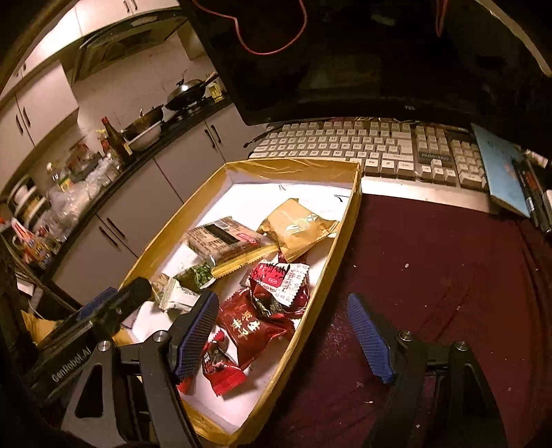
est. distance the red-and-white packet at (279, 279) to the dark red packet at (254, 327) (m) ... 0.052
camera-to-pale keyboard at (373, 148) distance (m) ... 0.277
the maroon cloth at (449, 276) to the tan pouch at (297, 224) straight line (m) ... 0.164
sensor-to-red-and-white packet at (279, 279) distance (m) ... 0.188
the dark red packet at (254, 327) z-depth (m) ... 0.151
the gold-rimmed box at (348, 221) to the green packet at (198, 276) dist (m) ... 0.153
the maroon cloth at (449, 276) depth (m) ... 0.156
